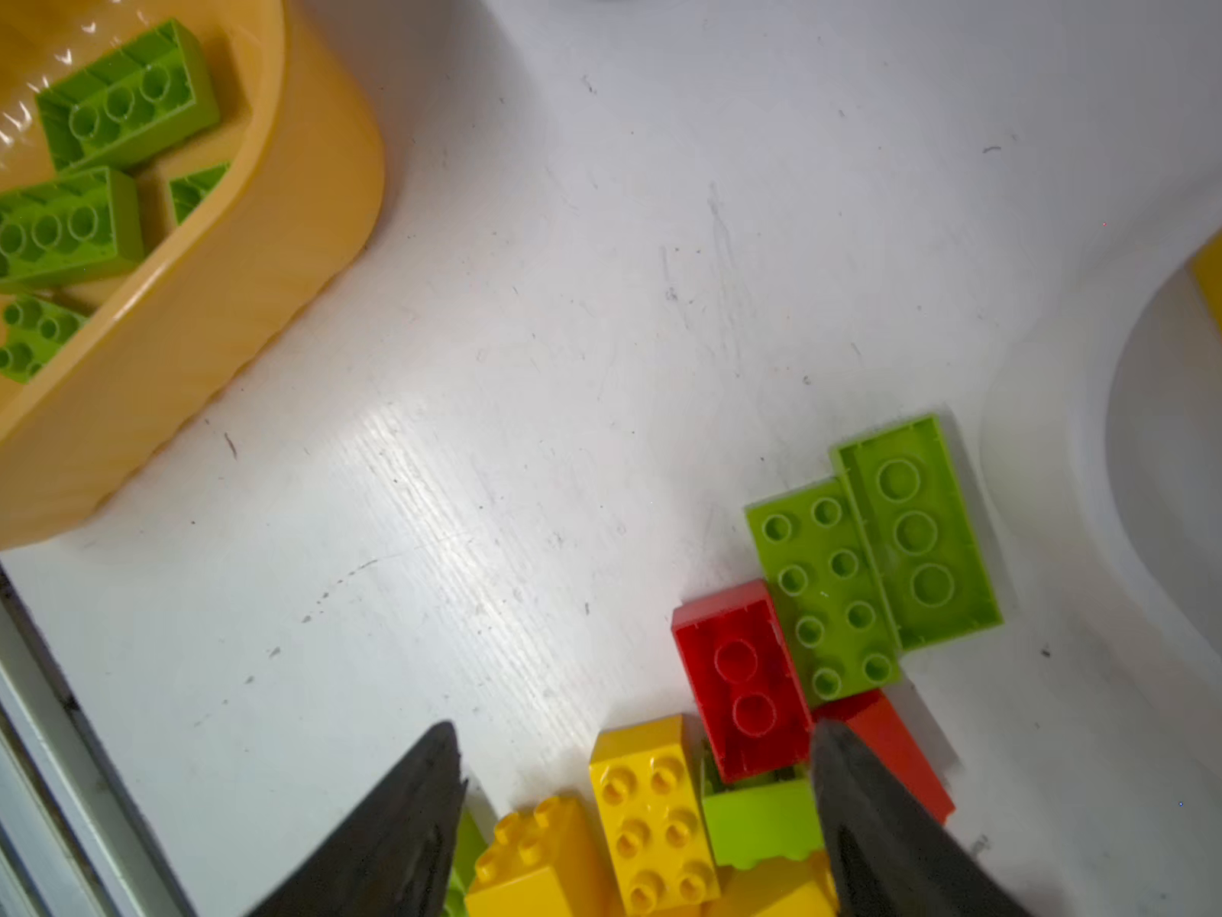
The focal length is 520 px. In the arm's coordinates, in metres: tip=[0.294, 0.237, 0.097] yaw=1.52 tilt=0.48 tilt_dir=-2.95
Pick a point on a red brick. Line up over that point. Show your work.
Red brick: at (741, 678)
Where the gripper would land: (656, 604)
Offset right in the image ≈ 0.027 m
Offset up in the image ≈ -0.015 m
Image right, in the arm's axes = (cos(yaw), sin(yaw)) = (cos(1.52), sin(1.52)) = (0.051, 0.999)
Image up, in the arm's axes = (-sin(yaw), cos(yaw)) = (-0.999, 0.051)
Move = offset right × image right + offset up × image up = 0.027 × (0.051, 0.999) + (-0.015) × (-0.999, 0.051) = (0.016, 0.026) m
Goal = tip + move = (0.294, 0.237) + (0.016, 0.026) = (0.310, 0.263) m
Length of the move = √(0.016² + 0.026²) = 0.031 m
Lined up before the move (within 0.02 m)? 0.031 ≥ 0.02, so no
